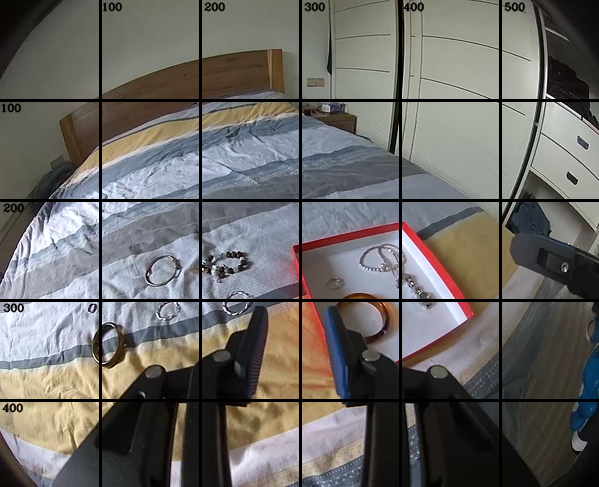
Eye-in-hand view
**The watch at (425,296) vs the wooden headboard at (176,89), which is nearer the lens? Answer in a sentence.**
When the watch at (425,296) and the wooden headboard at (176,89) are compared by distance to the camera, the closer is the watch.

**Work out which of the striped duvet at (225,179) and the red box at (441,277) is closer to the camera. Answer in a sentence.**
Between the striped duvet at (225,179) and the red box at (441,277), the one closer to the camera is the red box.

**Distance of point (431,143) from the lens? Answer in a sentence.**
In this image, the depth of point (431,143) is roughly 111.1 centimeters.

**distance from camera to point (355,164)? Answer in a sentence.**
In camera coordinates, point (355,164) has a depth of 63.7 centimeters.

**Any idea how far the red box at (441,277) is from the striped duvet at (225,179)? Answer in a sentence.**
The distance of the red box at (441,277) from the striped duvet at (225,179) is about 56.3 centimeters.

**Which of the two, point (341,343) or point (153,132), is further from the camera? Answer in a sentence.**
Out of point (341,343) and point (153,132), the one further from the camera is point (153,132).

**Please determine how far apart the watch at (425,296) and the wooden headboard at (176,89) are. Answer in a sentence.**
Taking depth into account, the watch at (425,296) and the wooden headboard at (176,89) are 187.1 centimeters apart.

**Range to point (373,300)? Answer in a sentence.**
The estimated depth of point (373,300) from the camera is 30.2 centimeters.

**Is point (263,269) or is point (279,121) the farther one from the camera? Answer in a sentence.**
Looking at point (263,269) and point (279,121), the one further back is point (279,121).

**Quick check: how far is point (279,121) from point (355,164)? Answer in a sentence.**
The actual distance between point (279,121) and point (355,164) is close to 70.8 centimeters.

